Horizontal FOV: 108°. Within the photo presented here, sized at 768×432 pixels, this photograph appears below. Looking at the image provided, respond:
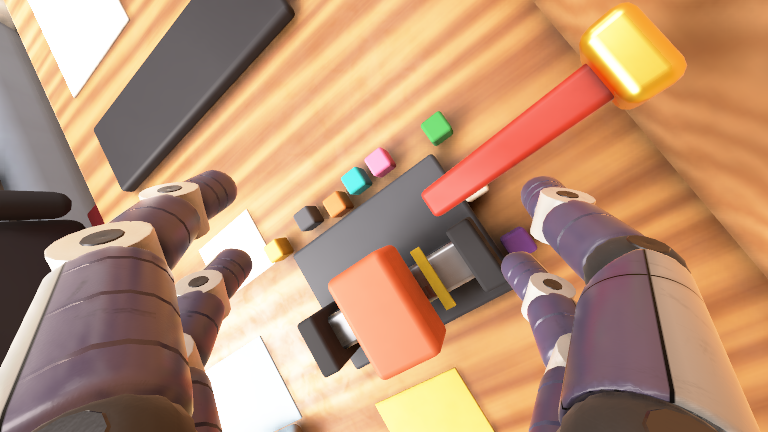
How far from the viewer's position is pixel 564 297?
0.539 ft

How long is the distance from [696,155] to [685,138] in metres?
0.018

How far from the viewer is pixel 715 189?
0.814 feet

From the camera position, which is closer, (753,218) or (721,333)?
(753,218)

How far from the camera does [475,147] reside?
13.29 inches

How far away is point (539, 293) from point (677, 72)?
0.414ft

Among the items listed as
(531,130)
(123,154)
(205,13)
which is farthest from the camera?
(123,154)

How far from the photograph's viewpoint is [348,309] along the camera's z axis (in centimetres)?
27.0

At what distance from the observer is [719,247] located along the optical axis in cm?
26.9

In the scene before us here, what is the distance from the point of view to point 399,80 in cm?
36.5

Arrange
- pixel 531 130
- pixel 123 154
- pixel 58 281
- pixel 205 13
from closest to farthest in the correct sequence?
pixel 58 281 → pixel 531 130 → pixel 205 13 → pixel 123 154

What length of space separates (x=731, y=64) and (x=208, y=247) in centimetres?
61.4

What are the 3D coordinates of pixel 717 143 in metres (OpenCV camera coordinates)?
(0.257, -0.056, 0.218)

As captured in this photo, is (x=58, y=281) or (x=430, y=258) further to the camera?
(x=430, y=258)

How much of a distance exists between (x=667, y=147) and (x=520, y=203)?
136 mm

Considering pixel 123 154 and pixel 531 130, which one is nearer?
pixel 531 130

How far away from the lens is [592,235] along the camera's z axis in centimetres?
11.7

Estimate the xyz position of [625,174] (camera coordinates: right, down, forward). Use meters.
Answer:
(0.248, -0.043, 0.291)

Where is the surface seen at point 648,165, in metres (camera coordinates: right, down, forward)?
(0.266, -0.051, 0.285)

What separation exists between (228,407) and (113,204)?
17.77 inches

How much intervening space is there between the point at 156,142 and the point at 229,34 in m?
0.223

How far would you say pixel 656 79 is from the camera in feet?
0.433

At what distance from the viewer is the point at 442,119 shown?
0.322 m
